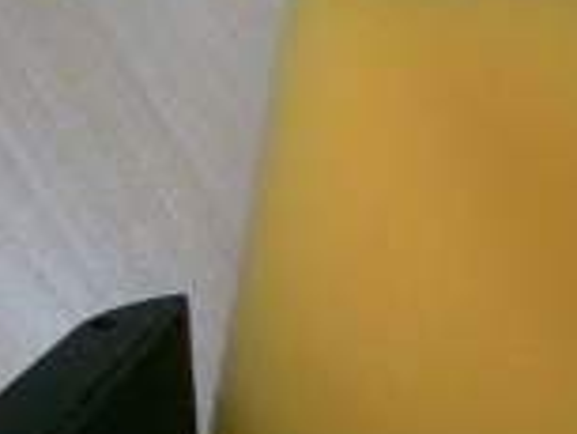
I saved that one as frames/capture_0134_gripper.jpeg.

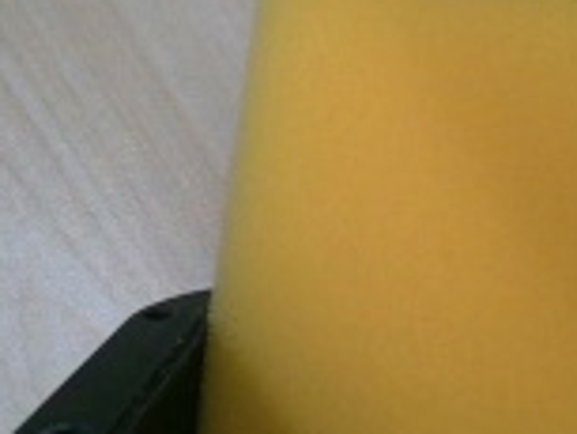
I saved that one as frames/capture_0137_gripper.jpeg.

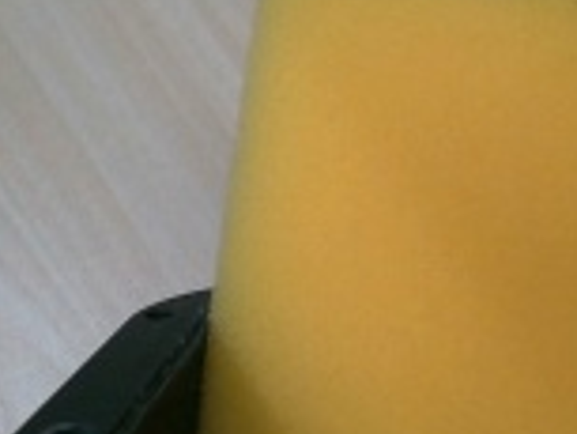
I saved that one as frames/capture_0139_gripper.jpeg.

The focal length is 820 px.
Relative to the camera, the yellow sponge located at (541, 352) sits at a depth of seventy-eight millimetres.
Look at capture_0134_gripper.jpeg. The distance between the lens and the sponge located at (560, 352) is seventy-eight millimetres.
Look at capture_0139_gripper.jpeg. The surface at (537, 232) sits eighty-one millimetres from the camera.
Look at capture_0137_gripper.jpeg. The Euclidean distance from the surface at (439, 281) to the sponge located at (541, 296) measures ten millimetres.
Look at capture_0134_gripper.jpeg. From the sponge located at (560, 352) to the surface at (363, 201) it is twenty-six millimetres.
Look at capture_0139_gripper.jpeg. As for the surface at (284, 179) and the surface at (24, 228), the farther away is the surface at (24, 228).
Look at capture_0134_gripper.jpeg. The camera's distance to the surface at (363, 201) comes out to eighty-seven millimetres.
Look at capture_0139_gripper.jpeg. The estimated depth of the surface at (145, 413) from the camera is seventy-three millimetres.
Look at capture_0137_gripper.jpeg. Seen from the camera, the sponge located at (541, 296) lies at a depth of eighty millimetres.
